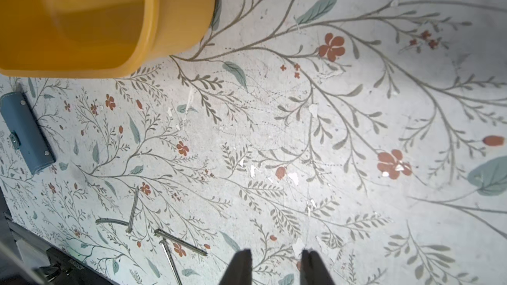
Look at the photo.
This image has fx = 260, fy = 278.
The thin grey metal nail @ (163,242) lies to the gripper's left.
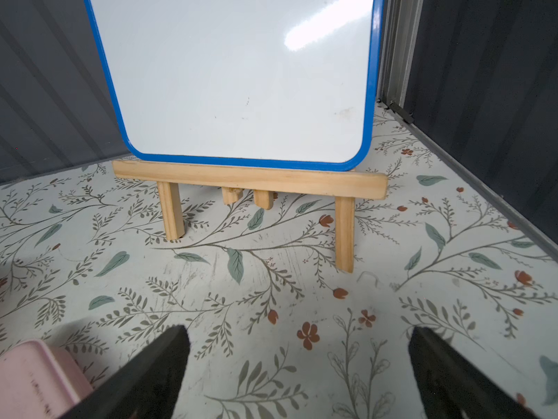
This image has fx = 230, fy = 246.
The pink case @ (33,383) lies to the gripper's left.
